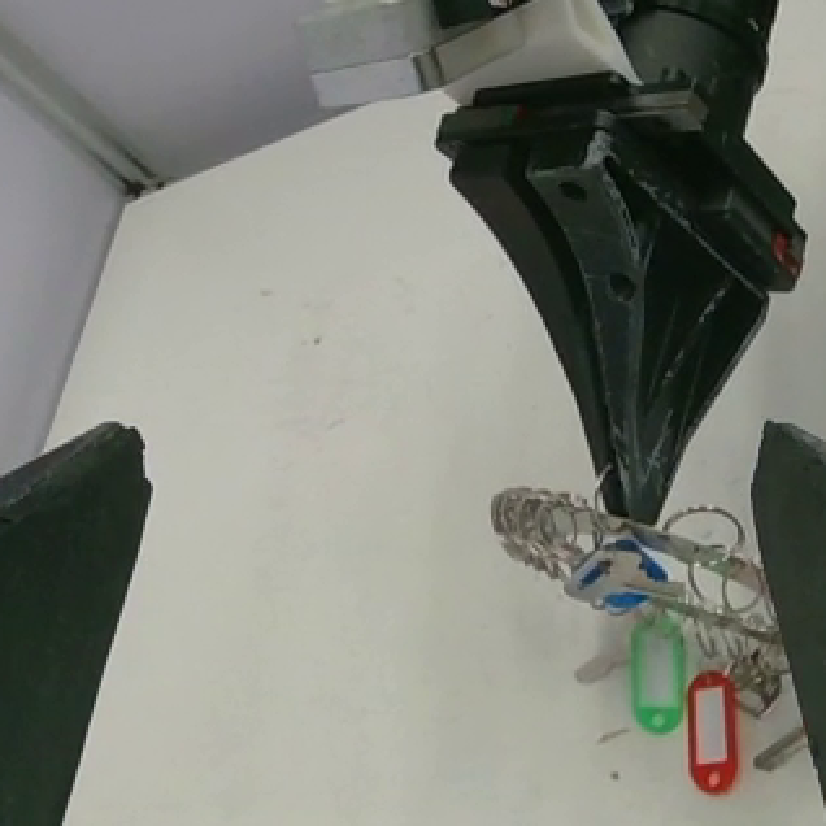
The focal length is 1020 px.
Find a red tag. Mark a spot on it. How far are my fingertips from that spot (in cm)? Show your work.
Where the fingertips would meet: at (451, 445), depth ≈ 14.9 cm
Red tag: at (713, 700), depth ≈ 42.5 cm
Forward = object depth - fingertip depth = 42.5 - 14.9 = 27.6 cm
Right of the fingertips ≈ 11.0 cm
Down from the fingertips ≈ 14.0 cm
Distance = √(forward² + right² + down²) = √(27.6² + 11.0² + 14.0²) = 32.8 cm
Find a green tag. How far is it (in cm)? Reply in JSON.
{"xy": [653, 648], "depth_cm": 45.1}
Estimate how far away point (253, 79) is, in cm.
86.6
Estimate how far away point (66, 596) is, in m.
0.118
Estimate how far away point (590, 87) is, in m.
0.259
